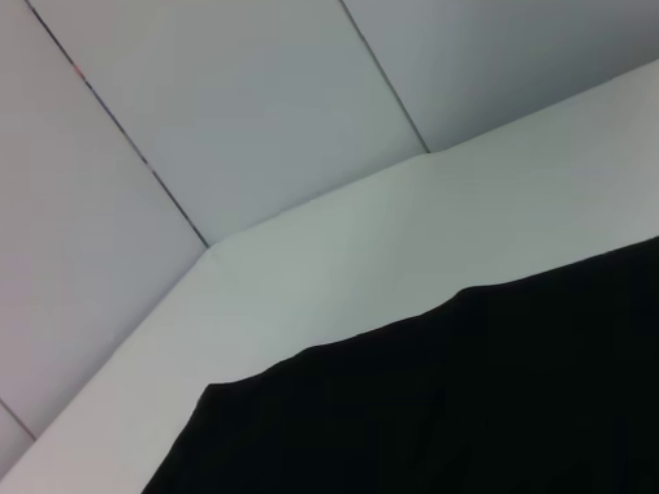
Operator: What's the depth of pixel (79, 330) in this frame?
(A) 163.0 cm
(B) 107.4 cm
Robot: B
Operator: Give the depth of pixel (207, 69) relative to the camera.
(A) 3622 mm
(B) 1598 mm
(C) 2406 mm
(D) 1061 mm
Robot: D
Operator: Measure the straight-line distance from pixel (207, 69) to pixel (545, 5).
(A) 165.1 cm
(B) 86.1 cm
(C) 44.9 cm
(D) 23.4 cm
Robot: C
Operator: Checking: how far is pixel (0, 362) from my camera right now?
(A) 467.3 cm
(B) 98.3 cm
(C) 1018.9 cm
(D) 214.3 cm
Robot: B
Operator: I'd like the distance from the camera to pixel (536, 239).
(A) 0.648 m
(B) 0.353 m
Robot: A
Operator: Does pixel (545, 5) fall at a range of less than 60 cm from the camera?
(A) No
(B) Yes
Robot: A
